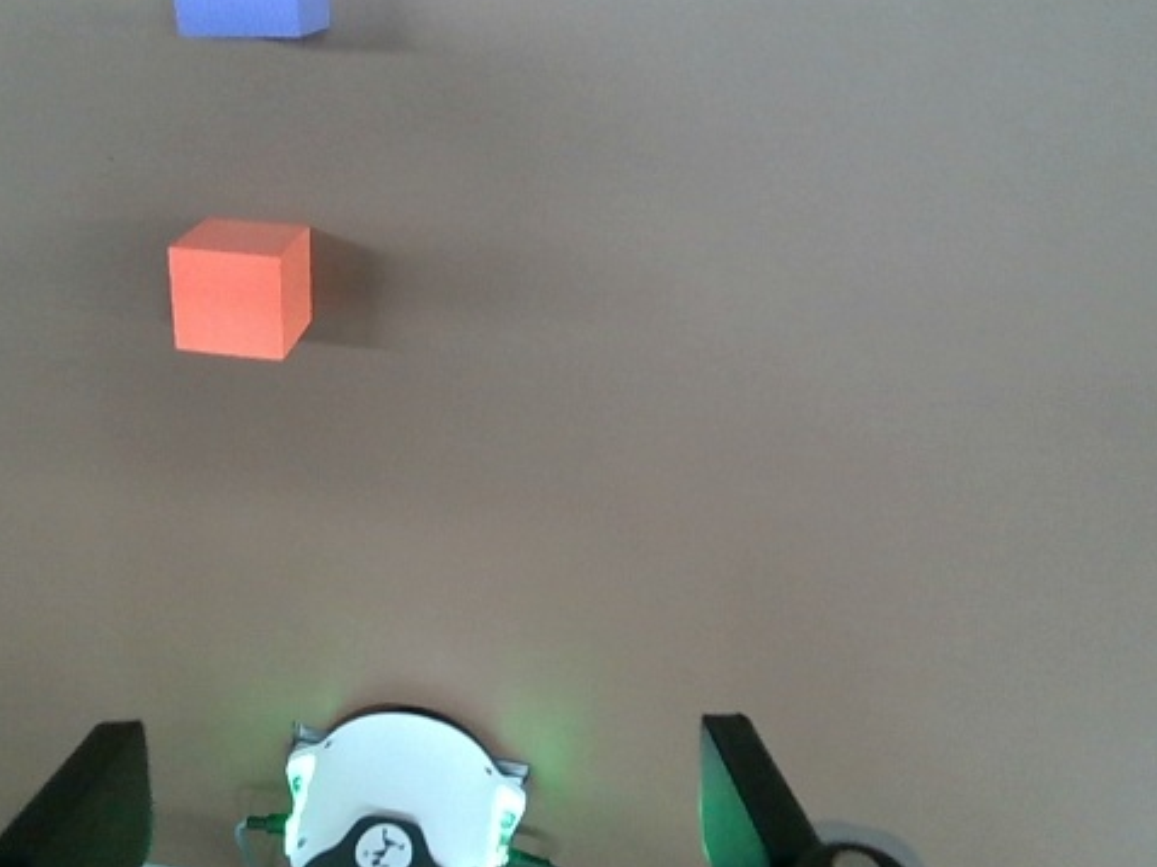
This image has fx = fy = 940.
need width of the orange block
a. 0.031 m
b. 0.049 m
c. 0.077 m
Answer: c
